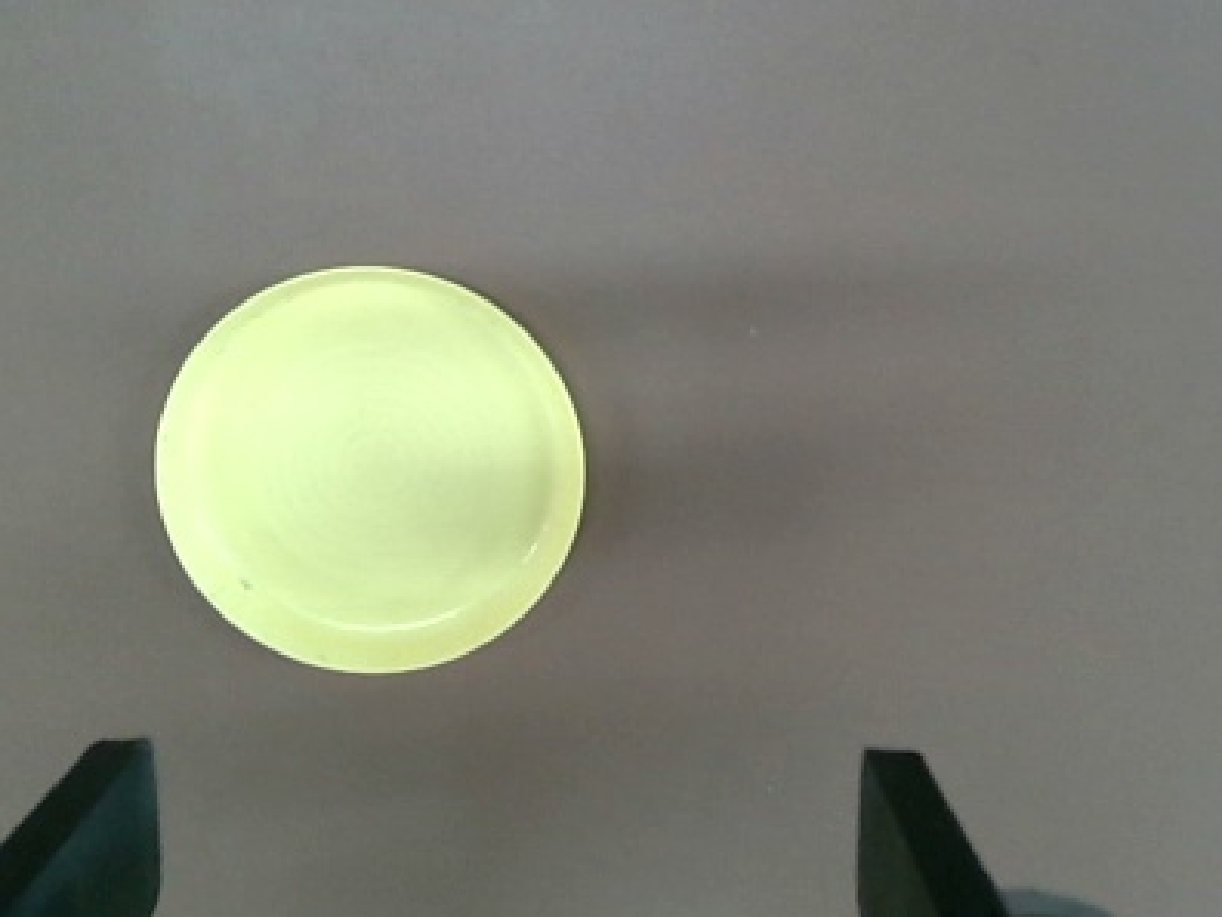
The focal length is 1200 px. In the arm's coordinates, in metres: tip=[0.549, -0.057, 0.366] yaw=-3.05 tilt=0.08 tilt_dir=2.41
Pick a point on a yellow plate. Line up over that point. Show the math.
Yellow plate: pixel (365, 433)
Spot straight below the gripper: (518, 333)
Gap right in the image ~ -0.068 m
Gap up in the image ~ -0.045 m
Image right, in the arm's axes = (cos(yaw), sin(yaw)) = (cos(-3.05), sin(-3.05)) = (-0.996, -0.091)
Image up, in the arm's axes = (-sin(yaw), cos(yaw)) = (0.091, -0.996)
Move = gap right * image right + gap up * image up = -0.068 * (-0.996, -0.091) + (-0.045) * (0.091, -0.996) = (0.064, 0.051) m
New position = tip + move = (0.549, -0.057) + (0.064, 0.051) = (0.613, -0.006) m
Length of the move = sqrt(0.064**2 + 0.051**2) = 0.082 m
Lined up already (within 0.02 m)? 0.082 >= 0.02, so no
